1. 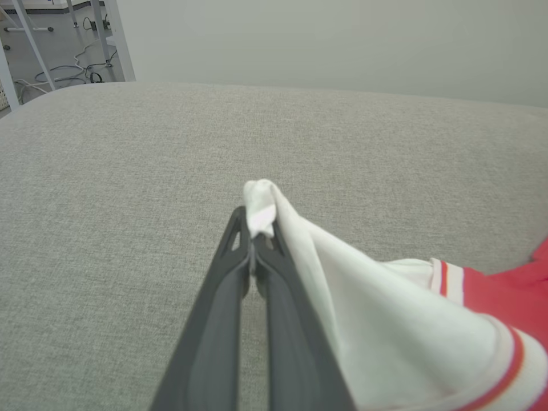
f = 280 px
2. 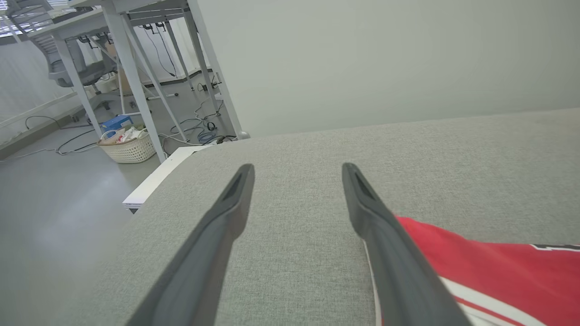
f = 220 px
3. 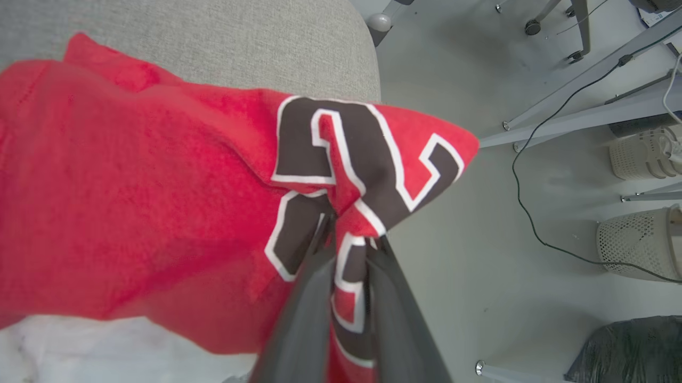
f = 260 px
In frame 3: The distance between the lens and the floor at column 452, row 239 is 81 cm.
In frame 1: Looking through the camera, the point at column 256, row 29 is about 55 cm away.
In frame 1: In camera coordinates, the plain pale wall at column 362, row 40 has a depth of 55 cm.
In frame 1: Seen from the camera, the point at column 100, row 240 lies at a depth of 18 cm.
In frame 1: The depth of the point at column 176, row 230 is 19 cm.
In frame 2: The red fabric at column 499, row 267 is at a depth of 17 cm.
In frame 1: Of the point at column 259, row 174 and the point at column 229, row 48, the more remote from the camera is the point at column 229, row 48.
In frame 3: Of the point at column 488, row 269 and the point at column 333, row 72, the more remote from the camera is the point at column 488, row 269.
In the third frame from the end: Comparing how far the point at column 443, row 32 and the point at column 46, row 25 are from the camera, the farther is the point at column 46, row 25.
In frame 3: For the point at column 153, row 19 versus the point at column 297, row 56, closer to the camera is the point at column 153, row 19.
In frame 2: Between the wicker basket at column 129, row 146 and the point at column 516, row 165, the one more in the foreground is the point at column 516, row 165.
